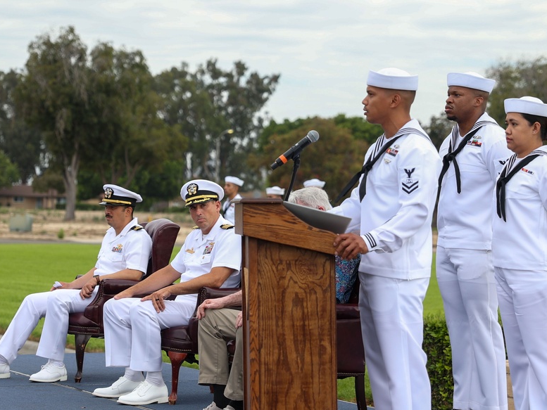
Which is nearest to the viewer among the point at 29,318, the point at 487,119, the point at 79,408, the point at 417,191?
the point at 417,191

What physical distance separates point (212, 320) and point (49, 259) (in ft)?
129

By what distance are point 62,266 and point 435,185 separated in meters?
37.1

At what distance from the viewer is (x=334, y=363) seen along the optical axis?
331 inches

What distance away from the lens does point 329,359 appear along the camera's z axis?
8.39 meters

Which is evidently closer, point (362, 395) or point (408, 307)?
point (408, 307)

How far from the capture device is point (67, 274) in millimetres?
39596

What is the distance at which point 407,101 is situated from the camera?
30.2 feet

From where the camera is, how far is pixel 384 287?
879cm

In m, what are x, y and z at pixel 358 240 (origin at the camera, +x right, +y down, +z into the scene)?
(0.39, 0.17, 8.21)

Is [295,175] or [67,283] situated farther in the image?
[67,283]

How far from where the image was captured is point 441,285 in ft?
33.4

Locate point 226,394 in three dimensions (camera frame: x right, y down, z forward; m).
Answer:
(-0.30, 1.22, 11.40)

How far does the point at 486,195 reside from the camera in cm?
1007

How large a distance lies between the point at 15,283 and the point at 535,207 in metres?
24.4

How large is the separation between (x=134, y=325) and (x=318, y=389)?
503cm

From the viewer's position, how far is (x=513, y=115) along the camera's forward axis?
9.66 m

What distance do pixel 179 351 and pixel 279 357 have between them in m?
4.86

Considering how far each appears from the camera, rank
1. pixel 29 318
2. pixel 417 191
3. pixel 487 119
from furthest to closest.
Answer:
pixel 29 318
pixel 487 119
pixel 417 191

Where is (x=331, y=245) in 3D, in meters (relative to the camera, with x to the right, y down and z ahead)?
(0.27, 0.19, 8.26)

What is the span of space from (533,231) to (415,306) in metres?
0.93

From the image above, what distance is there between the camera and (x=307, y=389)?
829 centimetres

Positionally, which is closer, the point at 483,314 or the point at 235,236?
the point at 483,314
